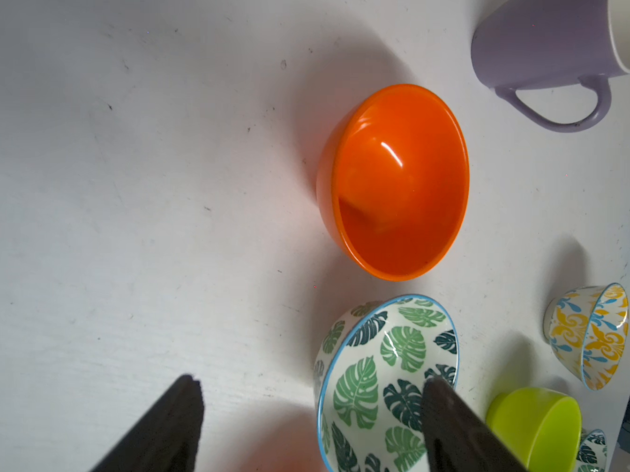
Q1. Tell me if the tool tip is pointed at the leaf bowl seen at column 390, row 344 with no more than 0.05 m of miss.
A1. No

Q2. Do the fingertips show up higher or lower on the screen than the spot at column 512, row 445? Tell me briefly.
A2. The fingertips are higher in the photo.

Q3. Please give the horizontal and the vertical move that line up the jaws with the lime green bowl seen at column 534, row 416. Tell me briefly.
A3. 0.214 m right and 0.218 m down, then it's aligned.

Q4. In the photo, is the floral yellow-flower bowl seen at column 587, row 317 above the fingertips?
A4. Yes.

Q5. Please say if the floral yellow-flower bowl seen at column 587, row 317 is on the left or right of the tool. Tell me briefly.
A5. Hmm, right.

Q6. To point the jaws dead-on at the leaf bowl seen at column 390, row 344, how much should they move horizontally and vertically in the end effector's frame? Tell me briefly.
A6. You'd move 0.061 m right and 0.115 m down.

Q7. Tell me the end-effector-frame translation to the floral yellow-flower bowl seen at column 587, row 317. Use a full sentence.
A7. It's 0.297 m right, 0.162 m down and 0.195 m forward in the gripper's frame.

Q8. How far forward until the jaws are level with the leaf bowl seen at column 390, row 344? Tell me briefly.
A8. That'd be 0.119 m.

